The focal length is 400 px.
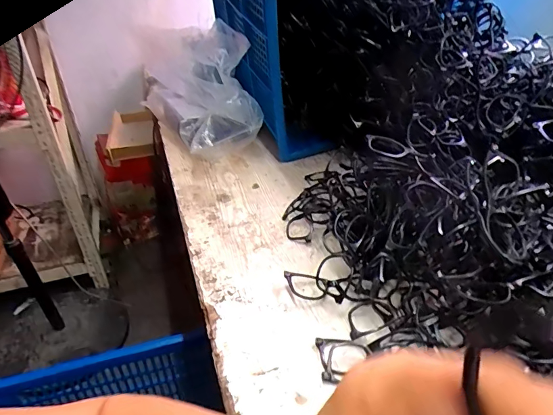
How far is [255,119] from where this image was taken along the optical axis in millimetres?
997

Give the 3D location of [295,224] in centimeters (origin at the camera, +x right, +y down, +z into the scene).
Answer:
(3.8, 3.3, 80.1)

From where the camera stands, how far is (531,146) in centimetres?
71.8

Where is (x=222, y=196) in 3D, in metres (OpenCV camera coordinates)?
(-0.122, -0.025, 0.906)

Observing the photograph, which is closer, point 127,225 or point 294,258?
point 294,258

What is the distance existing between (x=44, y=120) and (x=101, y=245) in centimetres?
98.4

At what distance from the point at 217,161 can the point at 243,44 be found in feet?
0.956

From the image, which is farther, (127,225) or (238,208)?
(127,225)

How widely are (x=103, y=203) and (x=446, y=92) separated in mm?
1813

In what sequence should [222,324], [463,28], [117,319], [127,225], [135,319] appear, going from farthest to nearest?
1. [127,225]
2. [135,319]
3. [117,319]
4. [463,28]
5. [222,324]

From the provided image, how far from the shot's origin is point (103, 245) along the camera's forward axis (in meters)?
2.282

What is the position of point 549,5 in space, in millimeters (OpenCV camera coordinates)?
(553, -409, 818)

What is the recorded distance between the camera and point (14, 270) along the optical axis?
1546mm

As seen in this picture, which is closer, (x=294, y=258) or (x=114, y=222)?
(x=294, y=258)

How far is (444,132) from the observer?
0.776 m

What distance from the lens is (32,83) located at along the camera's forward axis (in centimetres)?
142.3

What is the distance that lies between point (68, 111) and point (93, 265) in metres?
0.825

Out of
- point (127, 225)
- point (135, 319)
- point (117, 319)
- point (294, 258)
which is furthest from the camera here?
point (127, 225)

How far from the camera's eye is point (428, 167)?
28.33 inches

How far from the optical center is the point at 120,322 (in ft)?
5.233

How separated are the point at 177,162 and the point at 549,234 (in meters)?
0.813

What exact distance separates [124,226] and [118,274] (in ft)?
0.856

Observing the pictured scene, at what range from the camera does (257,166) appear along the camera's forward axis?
103.2 cm
